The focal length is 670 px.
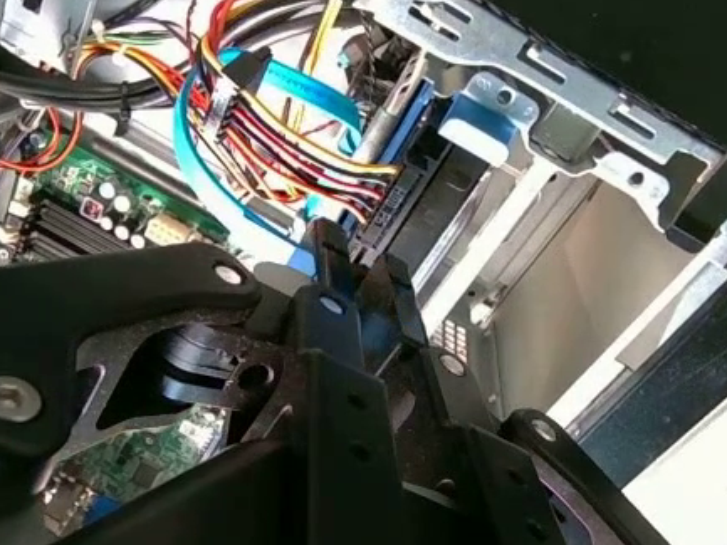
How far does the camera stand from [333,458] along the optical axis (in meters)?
0.079

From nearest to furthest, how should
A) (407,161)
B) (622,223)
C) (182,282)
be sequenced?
(182,282), (407,161), (622,223)

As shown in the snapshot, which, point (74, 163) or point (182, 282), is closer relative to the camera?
point (182, 282)

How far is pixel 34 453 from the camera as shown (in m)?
0.064

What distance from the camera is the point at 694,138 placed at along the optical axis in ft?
0.478

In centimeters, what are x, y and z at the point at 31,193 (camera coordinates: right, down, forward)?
(-17.2, -4.1, 33.2)

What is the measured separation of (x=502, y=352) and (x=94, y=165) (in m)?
0.221

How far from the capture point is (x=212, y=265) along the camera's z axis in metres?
0.110

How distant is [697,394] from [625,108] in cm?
7.1

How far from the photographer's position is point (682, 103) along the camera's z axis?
5.40 inches

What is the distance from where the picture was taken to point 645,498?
0.398 meters

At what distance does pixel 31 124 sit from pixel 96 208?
5.0cm

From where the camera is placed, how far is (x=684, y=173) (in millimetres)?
154

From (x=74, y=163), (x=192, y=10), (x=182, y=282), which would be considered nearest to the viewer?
(x=182, y=282)

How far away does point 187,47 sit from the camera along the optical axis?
11.23 inches

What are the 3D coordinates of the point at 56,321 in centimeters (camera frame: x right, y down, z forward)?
(-3.9, 0.6, 8.1)

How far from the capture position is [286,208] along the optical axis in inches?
6.77

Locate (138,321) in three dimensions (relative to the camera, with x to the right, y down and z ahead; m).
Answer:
(-0.032, 0.007, 0.091)

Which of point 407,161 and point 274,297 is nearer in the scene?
point 274,297

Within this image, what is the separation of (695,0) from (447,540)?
0.107 m

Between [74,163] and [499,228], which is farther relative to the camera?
[74,163]

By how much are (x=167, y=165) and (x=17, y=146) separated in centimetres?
7.3
